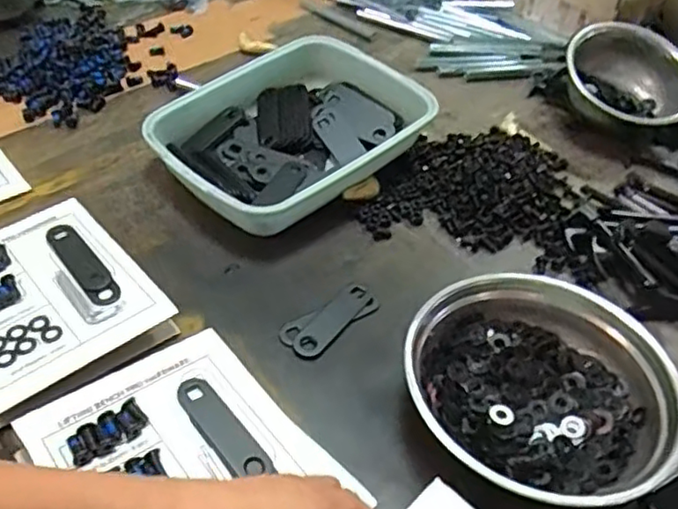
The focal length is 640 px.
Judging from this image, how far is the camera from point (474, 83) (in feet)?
3.351

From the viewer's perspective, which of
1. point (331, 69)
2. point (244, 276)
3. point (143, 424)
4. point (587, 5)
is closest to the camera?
point (143, 424)

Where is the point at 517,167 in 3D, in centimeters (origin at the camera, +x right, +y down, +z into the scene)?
(21.8, -10.6, 80.9)

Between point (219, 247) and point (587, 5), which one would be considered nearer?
point (219, 247)

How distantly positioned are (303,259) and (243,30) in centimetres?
55.7

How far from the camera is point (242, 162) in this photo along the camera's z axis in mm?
759

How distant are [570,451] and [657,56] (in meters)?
0.626

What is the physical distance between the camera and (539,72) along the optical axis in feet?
3.409

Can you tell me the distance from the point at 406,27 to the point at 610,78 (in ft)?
1.137

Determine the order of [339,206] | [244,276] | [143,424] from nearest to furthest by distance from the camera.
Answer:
1. [143,424]
2. [244,276]
3. [339,206]

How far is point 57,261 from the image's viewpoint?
24.64 inches

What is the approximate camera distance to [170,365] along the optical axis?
0.557m

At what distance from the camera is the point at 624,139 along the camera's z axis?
3.055 ft

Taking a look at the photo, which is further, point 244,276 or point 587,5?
point 587,5

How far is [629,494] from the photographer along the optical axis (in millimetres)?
465

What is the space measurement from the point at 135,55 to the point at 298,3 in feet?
1.094

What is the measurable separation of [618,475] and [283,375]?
11.28 inches

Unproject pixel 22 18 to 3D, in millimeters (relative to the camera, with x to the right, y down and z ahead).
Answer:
(-533, -398, 1050)

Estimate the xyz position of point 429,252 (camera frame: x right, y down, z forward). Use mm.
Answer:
(100, -2, 728)

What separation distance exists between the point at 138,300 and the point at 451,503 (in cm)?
33.0

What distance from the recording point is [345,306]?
647mm

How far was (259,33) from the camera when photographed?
1.085 meters
